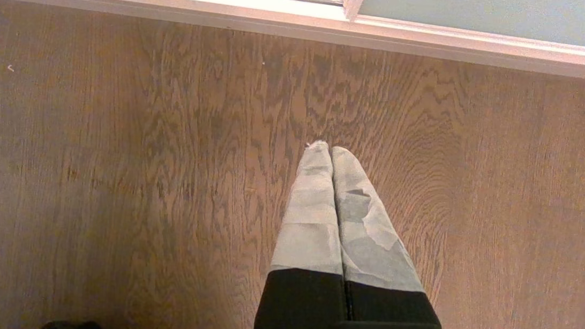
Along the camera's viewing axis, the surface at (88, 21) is 0.546 m out.
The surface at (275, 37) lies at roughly 0.548 m from the camera.
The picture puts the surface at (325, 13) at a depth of 0.483 m.
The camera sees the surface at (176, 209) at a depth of 0.553 m.
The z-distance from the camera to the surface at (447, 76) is 0.553 m.
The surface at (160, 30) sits 0.548 m from the camera.
